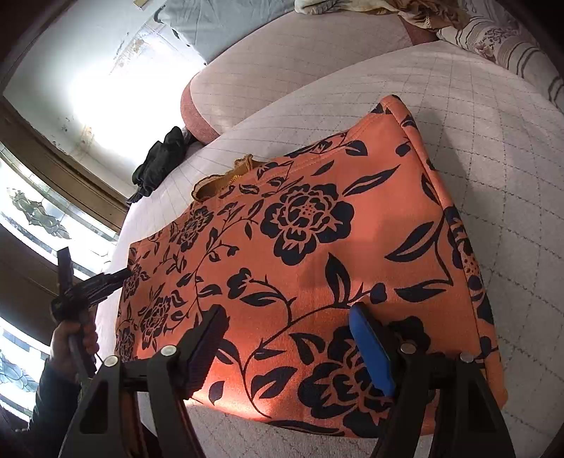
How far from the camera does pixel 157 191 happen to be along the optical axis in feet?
1.965

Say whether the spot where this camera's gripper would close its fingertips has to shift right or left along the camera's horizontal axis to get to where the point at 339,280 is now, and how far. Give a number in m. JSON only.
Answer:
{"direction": "right", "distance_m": 0.030}

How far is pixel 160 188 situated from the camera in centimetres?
58.8

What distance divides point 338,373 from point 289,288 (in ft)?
0.208

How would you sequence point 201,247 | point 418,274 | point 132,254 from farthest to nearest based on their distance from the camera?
point 132,254
point 201,247
point 418,274

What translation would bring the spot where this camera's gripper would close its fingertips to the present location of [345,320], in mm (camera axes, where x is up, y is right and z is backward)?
(-2, 31, 21)

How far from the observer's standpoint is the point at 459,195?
118mm

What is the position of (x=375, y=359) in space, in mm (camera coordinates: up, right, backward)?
(-45, 36, -74)

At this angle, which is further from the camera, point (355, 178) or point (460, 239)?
point (355, 178)

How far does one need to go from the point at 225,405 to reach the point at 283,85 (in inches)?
24.35

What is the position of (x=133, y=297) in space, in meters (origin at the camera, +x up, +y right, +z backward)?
(-0.081, -0.246, -0.281)

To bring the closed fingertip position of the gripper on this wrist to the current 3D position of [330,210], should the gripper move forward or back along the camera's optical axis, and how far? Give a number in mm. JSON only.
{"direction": "forward", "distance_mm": 23}

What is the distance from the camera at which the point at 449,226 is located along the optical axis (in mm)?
92

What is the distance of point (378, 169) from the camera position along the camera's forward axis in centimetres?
14.3

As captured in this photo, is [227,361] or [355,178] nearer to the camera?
[227,361]

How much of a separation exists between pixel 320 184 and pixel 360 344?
0.130m

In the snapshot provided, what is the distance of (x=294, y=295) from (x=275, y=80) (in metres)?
0.548

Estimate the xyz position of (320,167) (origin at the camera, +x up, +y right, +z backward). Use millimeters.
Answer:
(74, 32, -191)

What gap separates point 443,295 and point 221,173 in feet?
1.234

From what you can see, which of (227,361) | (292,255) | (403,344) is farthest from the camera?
(292,255)

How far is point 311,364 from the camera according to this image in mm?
103

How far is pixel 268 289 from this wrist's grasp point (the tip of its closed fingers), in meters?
0.024

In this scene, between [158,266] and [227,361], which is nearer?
[227,361]

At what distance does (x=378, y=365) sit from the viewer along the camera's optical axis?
0.231 ft

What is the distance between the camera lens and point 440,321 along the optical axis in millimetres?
76

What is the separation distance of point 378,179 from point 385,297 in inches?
3.32

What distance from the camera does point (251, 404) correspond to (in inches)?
4.02
